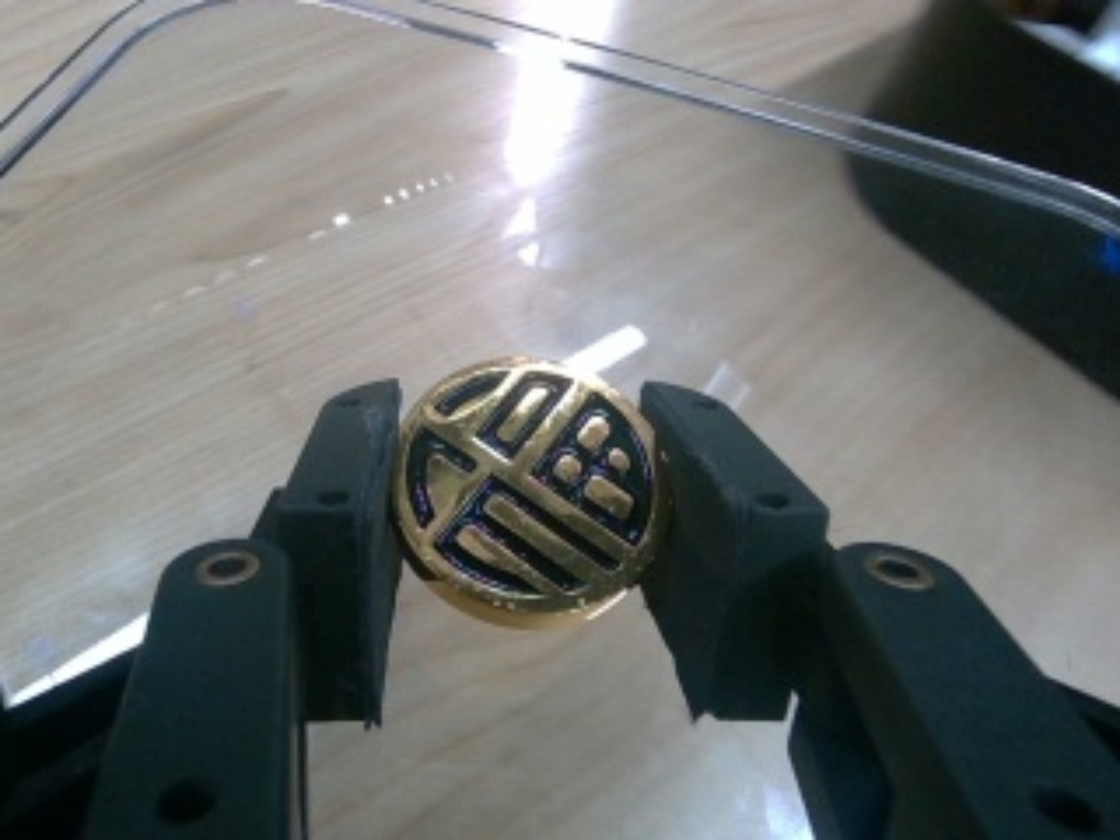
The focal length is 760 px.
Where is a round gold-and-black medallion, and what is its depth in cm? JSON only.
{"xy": [530, 491], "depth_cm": 9.2}
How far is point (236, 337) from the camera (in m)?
0.20
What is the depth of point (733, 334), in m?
0.20
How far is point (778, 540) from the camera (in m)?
0.07
